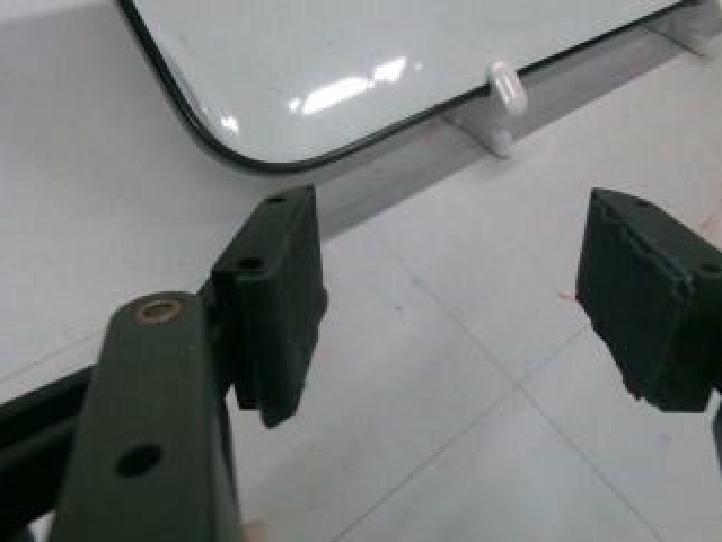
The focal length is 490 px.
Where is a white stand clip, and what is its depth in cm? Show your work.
Pixel: (479, 118)
Edges: (474, 138), (522, 87)
Apparent size = sqrt((522 - 474)**2 + (138 - 87)**2) = 70 px
True size ~ 3.1 cm
Distance from the camera = focal length * true size / apparent size = 490 * 3.1 / 70 = 21.7 cm
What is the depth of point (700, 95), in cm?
27.0
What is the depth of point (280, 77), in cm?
15.7
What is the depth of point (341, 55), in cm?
16.7
